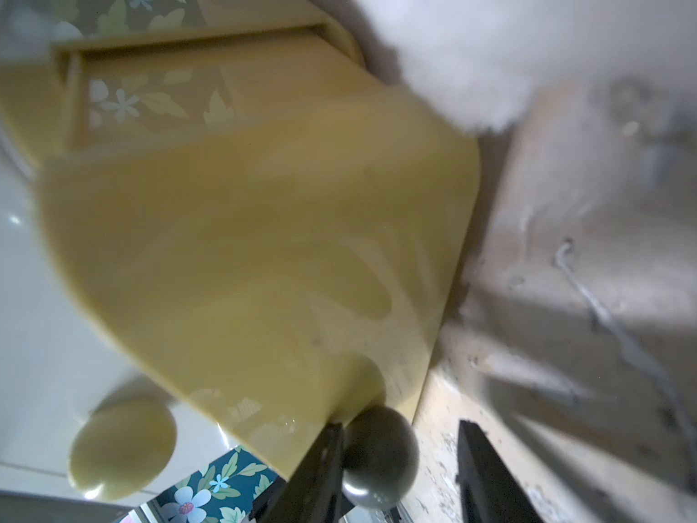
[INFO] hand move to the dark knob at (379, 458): left by 0.4 cm / down by 0.3 cm / back by 0.4 cm
